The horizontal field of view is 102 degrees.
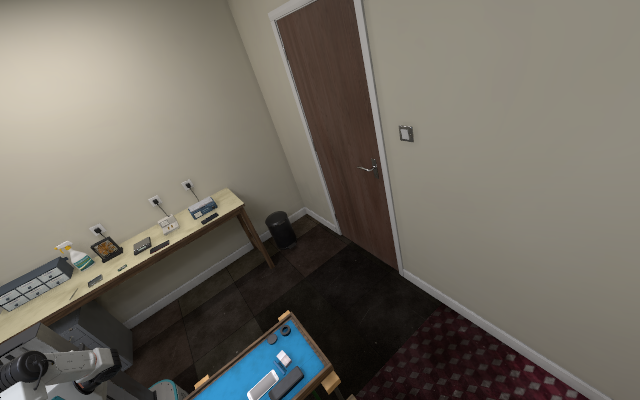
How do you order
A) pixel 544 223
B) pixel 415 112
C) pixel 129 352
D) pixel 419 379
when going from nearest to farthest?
pixel 544 223 < pixel 415 112 < pixel 419 379 < pixel 129 352

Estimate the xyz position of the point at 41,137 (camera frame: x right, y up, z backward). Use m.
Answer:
(-1.942, 0.436, -1.820)

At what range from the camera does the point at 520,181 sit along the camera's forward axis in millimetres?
1044

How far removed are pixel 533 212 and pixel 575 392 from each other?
107.2 cm

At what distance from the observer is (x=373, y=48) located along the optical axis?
1274 mm

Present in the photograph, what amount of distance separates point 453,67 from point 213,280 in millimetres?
2800

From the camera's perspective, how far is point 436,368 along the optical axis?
5.220 feet

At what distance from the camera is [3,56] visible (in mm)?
1621

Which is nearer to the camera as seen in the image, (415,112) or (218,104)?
(415,112)

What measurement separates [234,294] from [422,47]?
2481 mm

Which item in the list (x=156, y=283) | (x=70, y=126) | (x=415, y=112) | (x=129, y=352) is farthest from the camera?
(x=156, y=283)

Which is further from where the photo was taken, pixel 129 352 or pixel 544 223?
pixel 129 352

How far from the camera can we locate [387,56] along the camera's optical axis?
123.4 centimetres

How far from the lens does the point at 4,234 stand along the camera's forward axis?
1.864 metres

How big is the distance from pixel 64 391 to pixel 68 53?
202.2 cm

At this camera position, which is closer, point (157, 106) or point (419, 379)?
point (419, 379)

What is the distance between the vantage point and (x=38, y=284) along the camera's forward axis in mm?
1931

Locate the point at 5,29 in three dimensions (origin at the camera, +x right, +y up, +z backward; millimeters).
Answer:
(-1920, 1041, -1594)

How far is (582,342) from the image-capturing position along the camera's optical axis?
1192 mm

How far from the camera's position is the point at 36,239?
197.0cm

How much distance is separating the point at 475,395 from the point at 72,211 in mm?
3019

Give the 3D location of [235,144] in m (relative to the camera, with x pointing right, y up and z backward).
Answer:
(-0.839, 0.551, -2.590)

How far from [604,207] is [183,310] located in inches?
119.48
